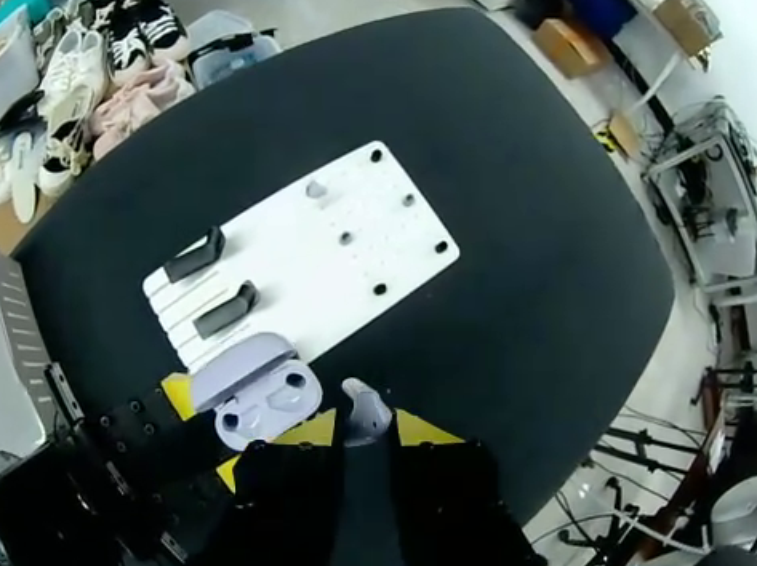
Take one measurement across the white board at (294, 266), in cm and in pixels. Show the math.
True span ≈ 15.8 cm
Opposite edges: (255, 207), (343, 339)
Span in pixels = √((343 − 255)² + (339 − 207)²) = 159 px
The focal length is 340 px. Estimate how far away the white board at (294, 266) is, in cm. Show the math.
Depth = focal length × true span ÷ span in pixels = 340 × 15.8 ÷ 159 = 33.8 cm
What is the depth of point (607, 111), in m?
1.57
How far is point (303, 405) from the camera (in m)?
0.13
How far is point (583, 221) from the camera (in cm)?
40.9
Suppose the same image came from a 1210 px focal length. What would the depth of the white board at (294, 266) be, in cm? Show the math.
Depth = focal length × true span ÷ span in pixels = 1210 × 15.8 ÷ 159 = 120.2 cm
